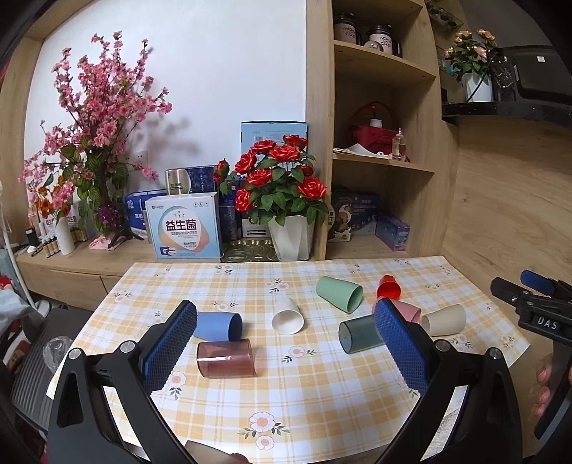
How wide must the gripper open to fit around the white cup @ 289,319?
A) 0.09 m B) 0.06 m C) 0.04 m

B)

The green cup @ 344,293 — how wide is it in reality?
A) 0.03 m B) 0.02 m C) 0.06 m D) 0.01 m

C)

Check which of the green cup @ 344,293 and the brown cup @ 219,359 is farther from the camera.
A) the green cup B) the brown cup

A)

